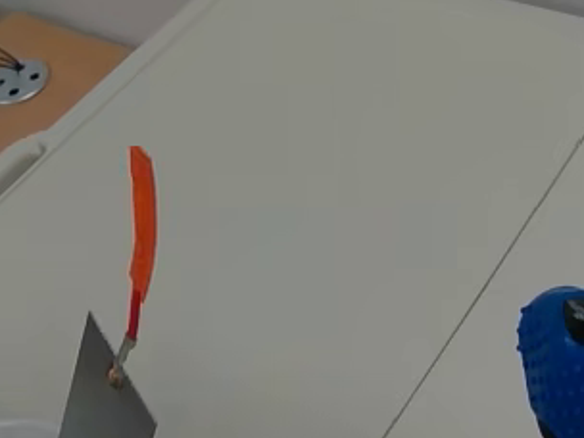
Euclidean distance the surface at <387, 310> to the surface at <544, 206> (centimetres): 10
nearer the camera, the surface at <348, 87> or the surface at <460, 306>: surface at <460, 306>
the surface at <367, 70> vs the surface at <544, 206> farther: surface at <367, 70>
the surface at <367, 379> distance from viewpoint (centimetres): 33
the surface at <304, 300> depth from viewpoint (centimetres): 36
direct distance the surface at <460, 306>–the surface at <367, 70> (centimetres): 18
